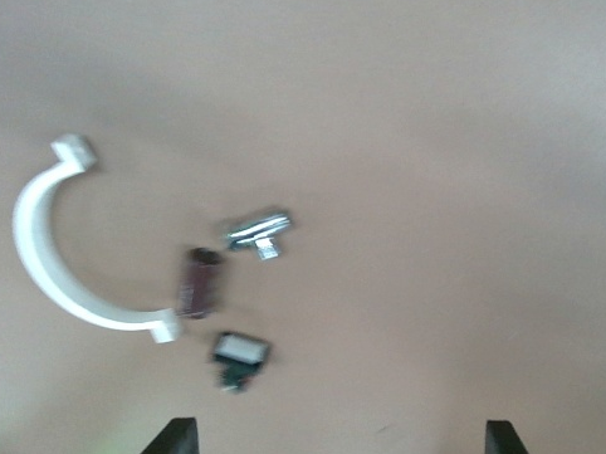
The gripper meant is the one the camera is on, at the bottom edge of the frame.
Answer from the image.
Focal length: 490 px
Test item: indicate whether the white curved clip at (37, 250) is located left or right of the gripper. left
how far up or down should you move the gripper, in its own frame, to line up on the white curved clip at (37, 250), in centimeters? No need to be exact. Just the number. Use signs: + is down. -5
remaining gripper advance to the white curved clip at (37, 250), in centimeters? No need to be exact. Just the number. 27
